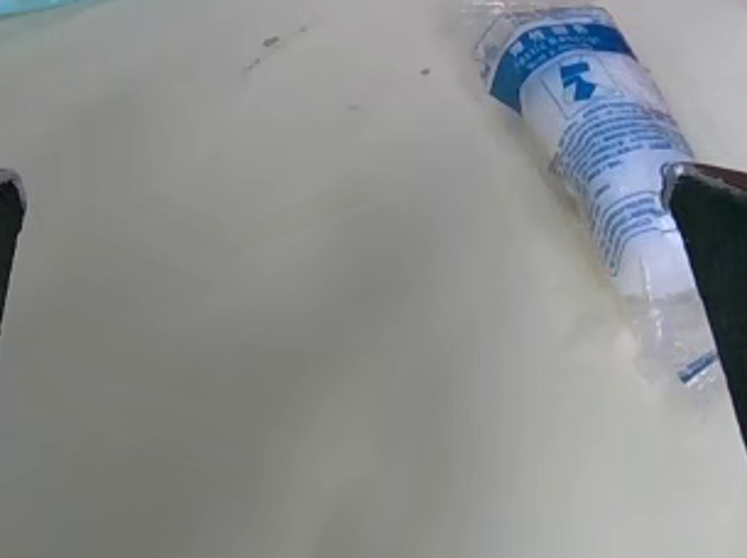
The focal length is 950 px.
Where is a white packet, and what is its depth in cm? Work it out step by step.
Location: (559, 62)
Edge pixels: (576, 198), (681, 135)
Apparent size = sqrt((681 - 576)**2 + (198 - 135)**2) = 122 px
Physical size ~ 2.6 cm
Distance = focal length * physical size / apparent size = 950 * 2.6 / 122 = 20.2 cm
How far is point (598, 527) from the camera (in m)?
0.173
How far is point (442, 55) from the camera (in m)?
0.247
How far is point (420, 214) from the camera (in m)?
0.216
